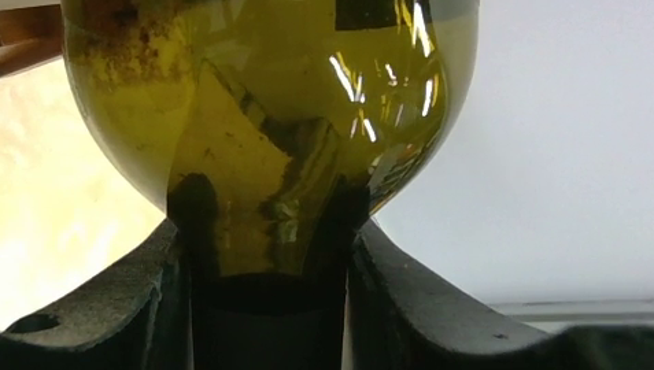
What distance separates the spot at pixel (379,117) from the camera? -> 93 millimeters.
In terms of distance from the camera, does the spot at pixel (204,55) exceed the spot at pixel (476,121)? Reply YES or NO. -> NO.
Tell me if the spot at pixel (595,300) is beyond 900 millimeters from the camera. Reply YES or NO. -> NO.
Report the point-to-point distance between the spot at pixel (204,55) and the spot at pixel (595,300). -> 620 millimeters.
